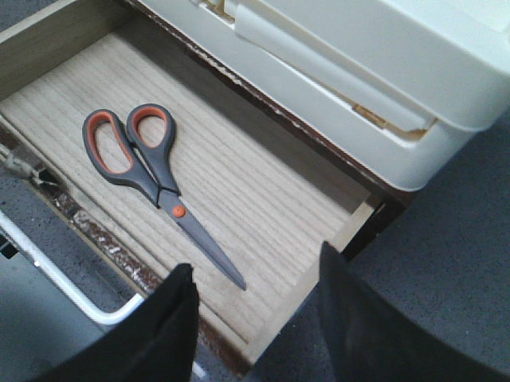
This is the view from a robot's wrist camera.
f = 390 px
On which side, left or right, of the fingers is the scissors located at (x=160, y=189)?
left
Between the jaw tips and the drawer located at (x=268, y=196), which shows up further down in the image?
the jaw tips
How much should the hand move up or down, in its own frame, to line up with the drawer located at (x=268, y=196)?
down by 2.2in
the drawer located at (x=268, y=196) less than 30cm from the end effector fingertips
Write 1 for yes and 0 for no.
1
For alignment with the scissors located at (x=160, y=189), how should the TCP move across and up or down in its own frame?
left by 3.1in, then down by 1.8in
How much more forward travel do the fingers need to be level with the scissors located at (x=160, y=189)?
about 7.7in
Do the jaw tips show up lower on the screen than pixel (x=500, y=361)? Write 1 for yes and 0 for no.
0
